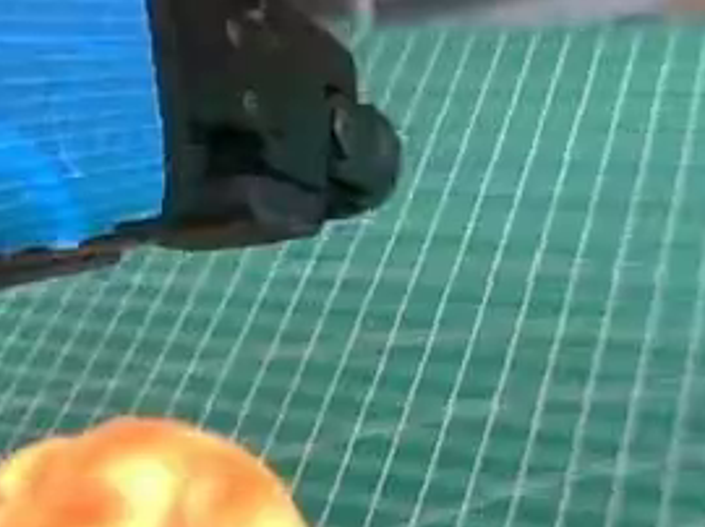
How much distance separates the camera from the spot at pixel [40, 429]? Answer in a sentence.
The image puts the spot at pixel [40, 429] at a depth of 0.255 m.
How far does the spot at pixel [554, 63] lie from the point of view of this shot? Answer in a sentence.
From where the picture was taken, the spot at pixel [554, 63] is about 0.334 m away.
Let me check the distance from the spot at pixel [168, 403] to the spot at pixel [40, 429]. Answer in a sentence.
The straight-line distance between the spot at pixel [168, 403] and the spot at pixel [40, 429] is 0.035 m.
what's the real distance the spot at pixel [554, 63] to the spot at pixel [531, 173]
Answer in a sentence.
The segment joining the spot at pixel [554, 63] and the spot at pixel [531, 173] has a length of 0.050 m.
What depth does the camera see the spot at pixel [392, 251] at? Answer in a sentence.
From the lens, the spot at pixel [392, 251] is about 0.285 m away.
distance camera the spot at pixel [531, 173]
Answer in a sentence.
Along the camera's viewing axis, the spot at pixel [531, 173] is 0.299 m out.
What is the depth value of the spot at pixel [66, 283]? Answer in a sentence.
The camera sees the spot at pixel [66, 283] at a depth of 0.296 m.
How far is the spot at pixel [168, 403] from where the picture was taken? Answer in a sentence.
The estimated depth of the spot at pixel [168, 403] from the camera is 0.257 m.
